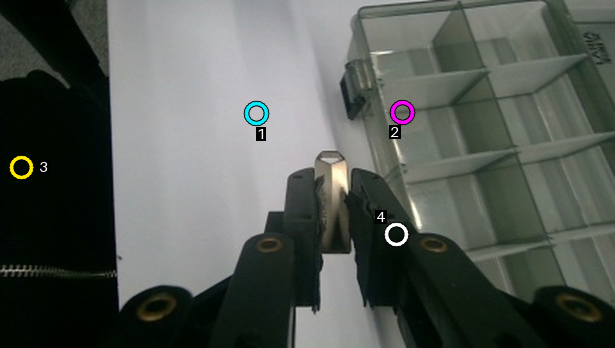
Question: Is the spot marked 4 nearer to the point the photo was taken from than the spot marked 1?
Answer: yes

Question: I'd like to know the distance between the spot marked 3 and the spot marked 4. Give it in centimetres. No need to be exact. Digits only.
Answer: 23

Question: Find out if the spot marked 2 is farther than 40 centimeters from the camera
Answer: no

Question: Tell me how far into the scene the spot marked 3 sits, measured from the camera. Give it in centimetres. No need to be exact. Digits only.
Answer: 19

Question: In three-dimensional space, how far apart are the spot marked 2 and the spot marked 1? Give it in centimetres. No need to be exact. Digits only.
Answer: 10

